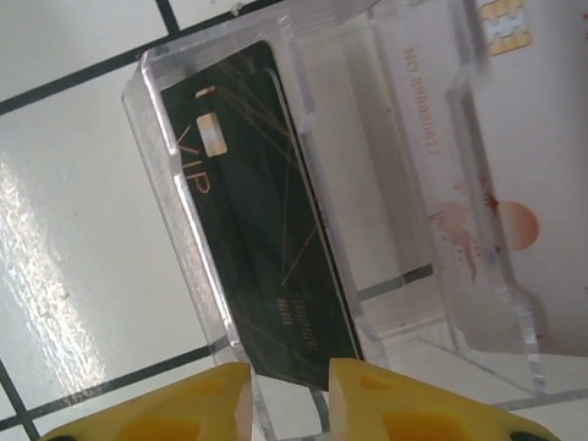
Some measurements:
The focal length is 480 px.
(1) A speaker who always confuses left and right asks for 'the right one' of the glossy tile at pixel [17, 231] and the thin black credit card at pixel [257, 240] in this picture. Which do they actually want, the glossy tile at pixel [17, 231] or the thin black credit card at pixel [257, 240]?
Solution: the glossy tile
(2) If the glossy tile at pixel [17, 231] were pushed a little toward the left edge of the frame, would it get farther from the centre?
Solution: yes
